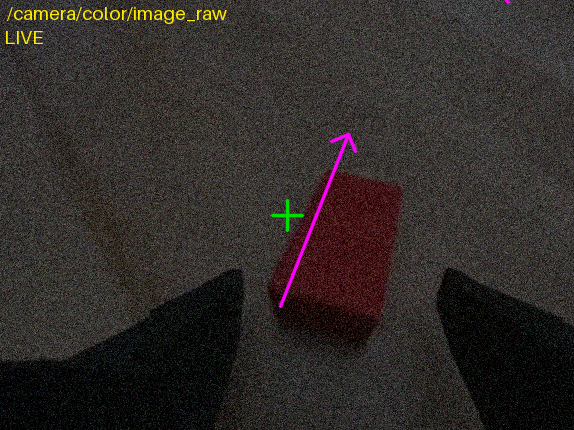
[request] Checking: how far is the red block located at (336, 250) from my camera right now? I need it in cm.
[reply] 11 cm
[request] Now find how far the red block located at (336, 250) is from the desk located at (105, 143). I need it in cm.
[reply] 11 cm
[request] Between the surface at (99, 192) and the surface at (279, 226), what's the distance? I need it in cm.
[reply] 7 cm
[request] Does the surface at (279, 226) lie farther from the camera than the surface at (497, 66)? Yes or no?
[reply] no
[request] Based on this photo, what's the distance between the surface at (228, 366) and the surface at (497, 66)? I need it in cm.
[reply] 18 cm
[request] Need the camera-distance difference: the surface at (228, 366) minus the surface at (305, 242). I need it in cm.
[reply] -2 cm
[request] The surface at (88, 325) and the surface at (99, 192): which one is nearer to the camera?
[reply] the surface at (88, 325)
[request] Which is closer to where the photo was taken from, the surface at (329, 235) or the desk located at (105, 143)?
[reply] the surface at (329, 235)
